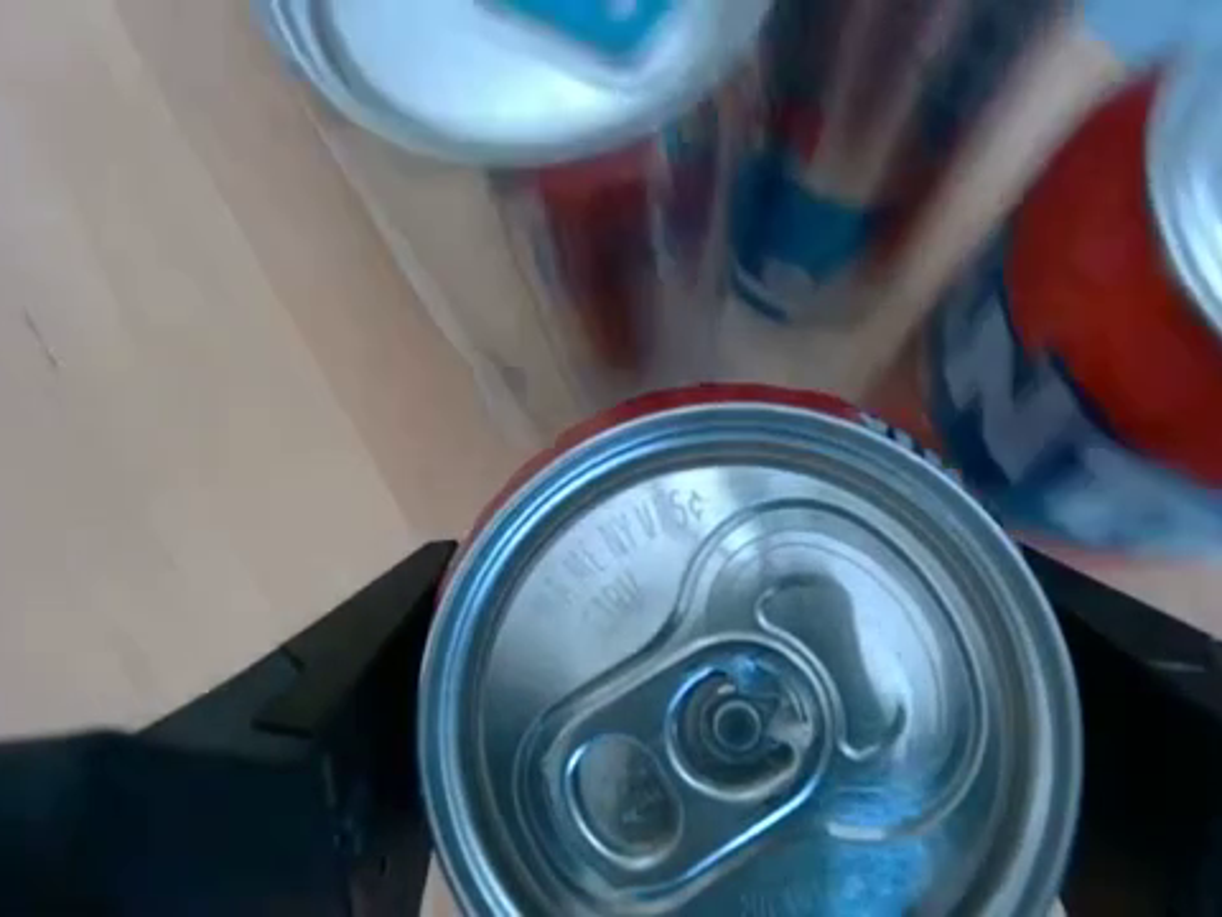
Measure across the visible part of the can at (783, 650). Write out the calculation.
Real span ~ 6.0 cm
Opposite edges: (429, 648), (1065, 652)
Span in the image = sqrt((1065 - 429)**2 + (652 - 648)**2) = 636 px
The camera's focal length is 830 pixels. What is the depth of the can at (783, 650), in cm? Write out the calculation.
Distance = focal length * real span / span in the image = 830 * 6.0 / 636 = 7.8 cm
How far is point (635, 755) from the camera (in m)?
0.076
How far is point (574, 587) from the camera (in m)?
0.079
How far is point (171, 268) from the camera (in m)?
0.271
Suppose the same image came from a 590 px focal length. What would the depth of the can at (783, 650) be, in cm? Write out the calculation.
Distance = focal length * real span / span in the image = 590 * 6.0 / 636 = 5.6 cm
